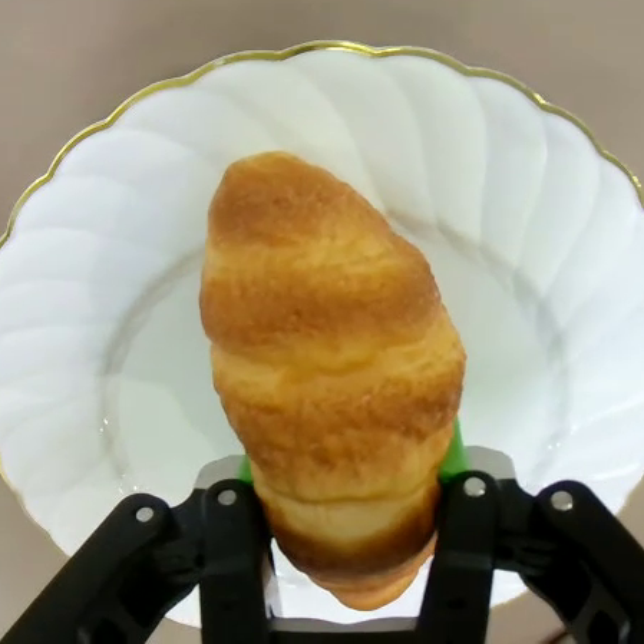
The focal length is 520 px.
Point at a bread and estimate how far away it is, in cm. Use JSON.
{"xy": [327, 386], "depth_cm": 9.2}
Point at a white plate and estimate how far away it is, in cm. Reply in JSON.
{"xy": [573, 241], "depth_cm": 12.3}
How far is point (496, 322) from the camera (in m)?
0.14
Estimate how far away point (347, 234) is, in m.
0.10
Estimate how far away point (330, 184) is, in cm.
9.8
